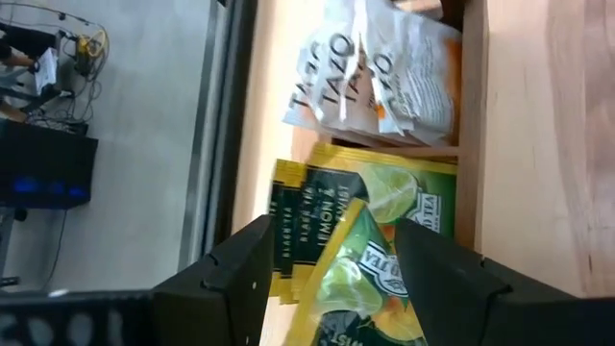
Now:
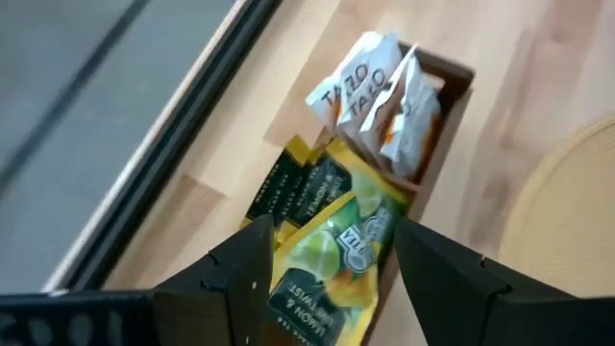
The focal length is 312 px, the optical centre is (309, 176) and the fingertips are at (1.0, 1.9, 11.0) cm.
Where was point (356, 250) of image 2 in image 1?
[388, 272]
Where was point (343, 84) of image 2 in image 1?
[305, 75]
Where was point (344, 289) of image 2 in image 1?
[402, 319]
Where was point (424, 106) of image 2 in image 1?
[420, 40]
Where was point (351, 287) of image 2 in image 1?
[408, 314]
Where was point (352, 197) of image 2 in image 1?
[361, 207]
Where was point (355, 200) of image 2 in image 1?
[366, 209]
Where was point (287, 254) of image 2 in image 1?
[314, 299]
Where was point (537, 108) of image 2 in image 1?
out of view
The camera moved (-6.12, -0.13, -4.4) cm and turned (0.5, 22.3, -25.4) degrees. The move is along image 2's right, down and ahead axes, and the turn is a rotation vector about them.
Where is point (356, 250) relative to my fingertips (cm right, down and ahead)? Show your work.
Same point in image 1: (388, 272)
Lens distortion: small
Corrected for the turn = (388, 272) rotated by (-0.5, -22.3, 25.4) degrees = (219, 273)
Parallax in x = 219 - 356 = -137 px
Pixels from centre = 219 - 309 = -90 px
Depth = (focal length × move right - pixels from centre × move ahead) / parallax = (312 × (-6.12) - (-90) × (-4.4)) / (-137) = (-1909.44 - 396) / (-137) = -2305.44 / (-137) = 16.8 cm
Right of the camera = (x - centre x) × depth / focal length = (356 - 309) × 16.8 / 312 = 2.5 cm
Down from the camera = (y - centre y) × depth / focal length = (250 - 176) × 16.8 / 312 = 4.0 cm
From the fingertips = (right, down, depth) - fingertips = (2.5, 4.0, 16.8) - (1.0, 1.9, 11.0) = (1.5, 2.1, 5.8) cm
Would the fingertips close on that exact spot? no
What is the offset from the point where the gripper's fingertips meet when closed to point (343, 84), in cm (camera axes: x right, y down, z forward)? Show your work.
Same point in image 1: (305, 75)
Lens distortion: small
Corrected for the turn = (305, 75) rotated by (-0.5, -22.3, 25.4) degrees = (229, 53)
Parallax in x = 229 - 343 = -114 px
Pixels from centre = 229 - 309 = -80 px
Depth = (focal length × move right - pixels from centre × move ahead) / parallax = (312 × (-6.12) - (-80) × (-4.4)) / (-114) = (-1909.44 - 352) / (-114) = -2261.44 / (-114) = 19.8 cm
Right of the camera = (x - centre x) × depth / focal length = (343 - 309) × 19.8 / 312 = 2.2 cm
Down from the camera = (y - centre y) × depth / focal length = (84 - 176) × 19.8 / 312 = -5.8 cm
From the fingertips = (right, down, depth) - fingertips = (2.2, -5.8, 19.8) - (1.0, 1.9, 11.0) = (1.2, -7.7, 8.8) cm
Would the fingertips close on that exact spot? no
